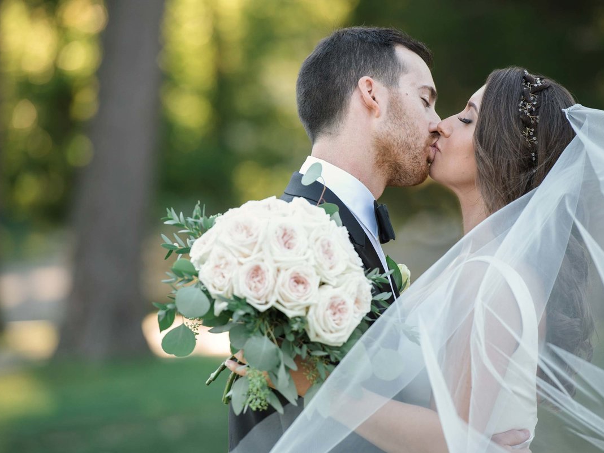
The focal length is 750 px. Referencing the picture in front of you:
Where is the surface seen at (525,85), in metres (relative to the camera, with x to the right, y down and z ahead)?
(0.89, -0.56, 3.00)

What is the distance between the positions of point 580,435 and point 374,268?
3.00ft

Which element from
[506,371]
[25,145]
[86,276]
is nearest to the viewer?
[506,371]

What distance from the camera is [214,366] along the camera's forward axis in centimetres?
1169

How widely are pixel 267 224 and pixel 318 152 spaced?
1021 mm

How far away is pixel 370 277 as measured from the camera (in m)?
2.55

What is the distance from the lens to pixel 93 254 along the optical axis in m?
11.2

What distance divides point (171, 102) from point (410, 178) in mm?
17904

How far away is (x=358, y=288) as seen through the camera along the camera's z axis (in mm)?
2354

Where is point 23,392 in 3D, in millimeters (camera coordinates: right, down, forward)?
(-3550, 2112, 9634)

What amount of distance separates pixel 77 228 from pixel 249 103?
10.4m

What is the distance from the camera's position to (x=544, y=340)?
7.91 feet

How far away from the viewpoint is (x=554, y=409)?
2.45m

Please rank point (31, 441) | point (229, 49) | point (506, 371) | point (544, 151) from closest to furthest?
point (506, 371) < point (544, 151) < point (31, 441) < point (229, 49)

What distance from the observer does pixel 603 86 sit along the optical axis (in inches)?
530

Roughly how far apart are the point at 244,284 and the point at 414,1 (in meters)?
12.8

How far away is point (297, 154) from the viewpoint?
22.5 m

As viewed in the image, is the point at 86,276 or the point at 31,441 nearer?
the point at 31,441

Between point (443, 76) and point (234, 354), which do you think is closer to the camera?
point (234, 354)

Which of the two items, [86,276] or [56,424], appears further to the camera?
[86,276]

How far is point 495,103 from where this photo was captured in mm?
2991

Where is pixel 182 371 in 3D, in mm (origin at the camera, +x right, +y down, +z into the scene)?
(-1727, 2090, 10895)

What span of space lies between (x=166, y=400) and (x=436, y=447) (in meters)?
7.44
